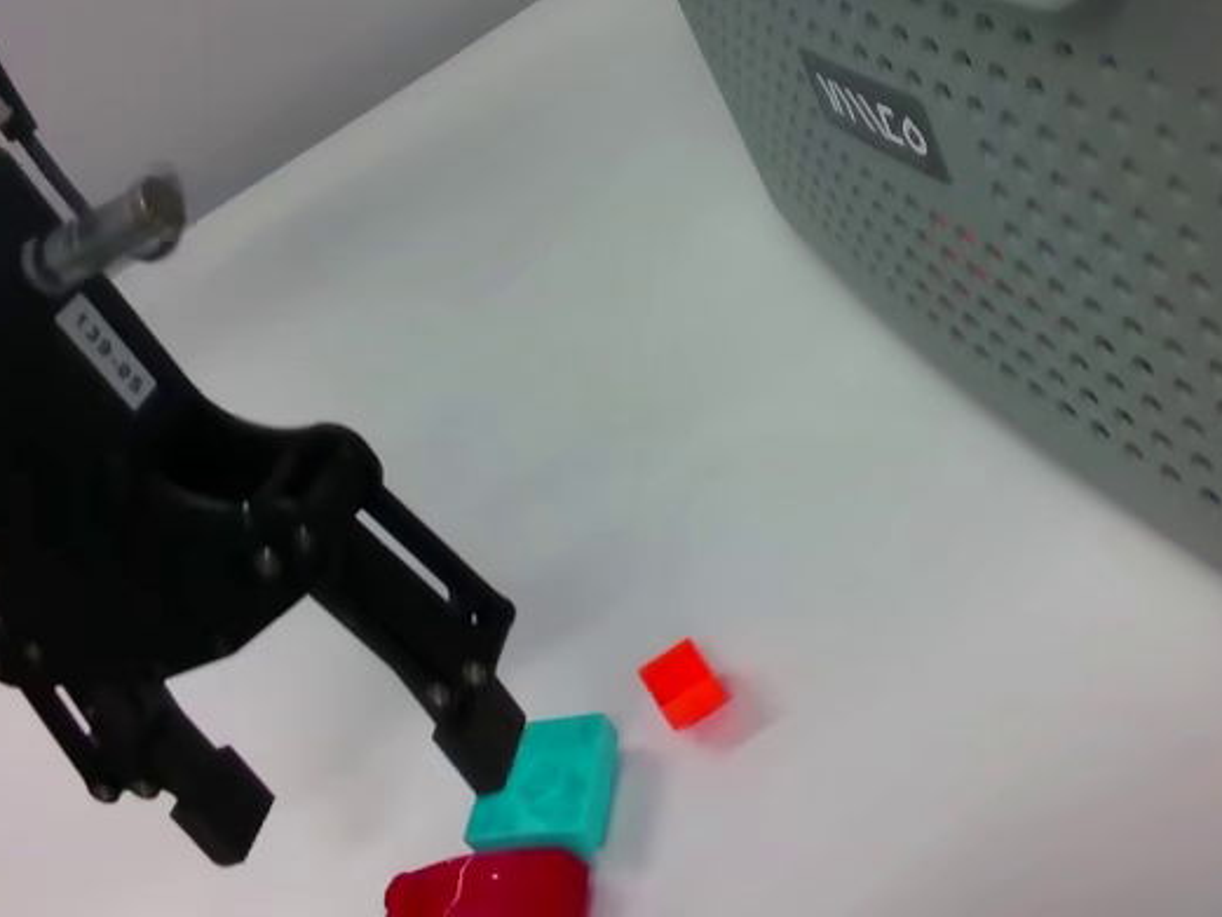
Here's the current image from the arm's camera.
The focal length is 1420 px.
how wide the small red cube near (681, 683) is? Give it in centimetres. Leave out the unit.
1.6
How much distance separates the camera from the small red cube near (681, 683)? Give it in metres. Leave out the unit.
0.336
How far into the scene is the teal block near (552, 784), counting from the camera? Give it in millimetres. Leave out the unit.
333
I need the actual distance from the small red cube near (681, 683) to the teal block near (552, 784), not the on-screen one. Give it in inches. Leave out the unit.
1.5
